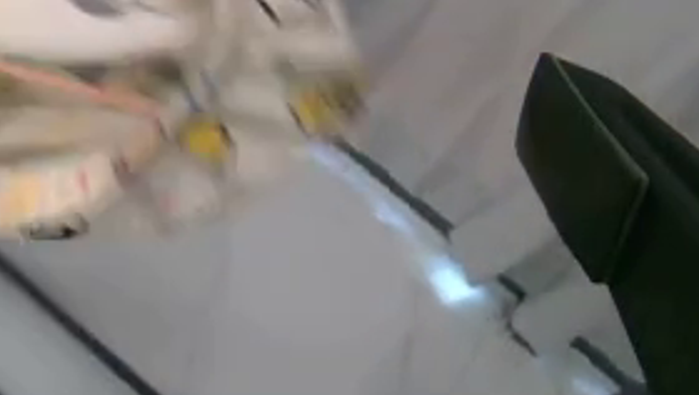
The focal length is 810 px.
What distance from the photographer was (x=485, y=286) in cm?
137.4

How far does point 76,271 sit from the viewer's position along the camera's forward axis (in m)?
1.14

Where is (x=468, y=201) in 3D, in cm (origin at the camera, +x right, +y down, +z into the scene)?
(18.3, 0.2, 140.3)

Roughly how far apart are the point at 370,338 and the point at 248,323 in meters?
0.20

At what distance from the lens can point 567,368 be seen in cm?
143.7

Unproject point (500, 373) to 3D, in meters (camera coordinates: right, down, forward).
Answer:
(0.223, 0.268, 1.379)

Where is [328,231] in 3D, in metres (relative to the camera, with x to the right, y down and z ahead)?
(-0.040, 0.053, 1.365)

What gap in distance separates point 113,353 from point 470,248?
0.59m

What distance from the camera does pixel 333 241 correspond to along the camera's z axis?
4.456 ft

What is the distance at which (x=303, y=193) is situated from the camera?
4.526 feet

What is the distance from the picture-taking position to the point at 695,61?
3.664 feet

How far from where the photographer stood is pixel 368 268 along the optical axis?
4.473ft

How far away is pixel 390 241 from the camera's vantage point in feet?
4.62

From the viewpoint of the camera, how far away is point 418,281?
1393 millimetres
